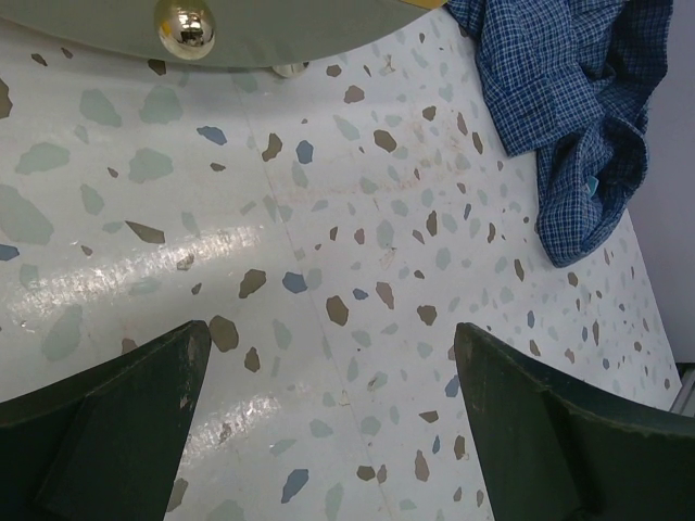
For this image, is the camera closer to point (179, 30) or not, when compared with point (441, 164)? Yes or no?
Yes.

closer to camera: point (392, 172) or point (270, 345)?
Point (270, 345).

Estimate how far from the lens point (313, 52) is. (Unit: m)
0.216 meters.

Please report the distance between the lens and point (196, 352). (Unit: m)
0.136 meters.

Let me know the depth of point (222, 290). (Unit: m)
0.216 meters.

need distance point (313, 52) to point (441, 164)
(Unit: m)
0.156 meters.

